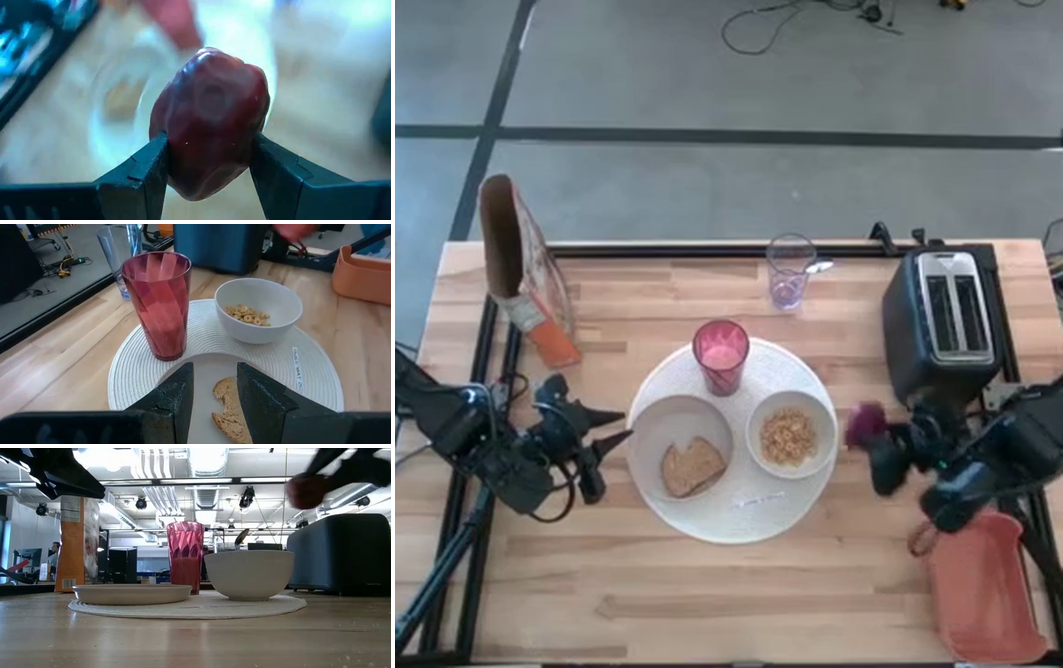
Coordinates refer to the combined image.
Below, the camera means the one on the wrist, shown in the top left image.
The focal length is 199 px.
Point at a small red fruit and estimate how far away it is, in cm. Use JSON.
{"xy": [210, 122], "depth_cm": 8.3}
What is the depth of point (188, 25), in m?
0.32
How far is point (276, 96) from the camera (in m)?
0.29
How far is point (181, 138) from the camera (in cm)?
8.9
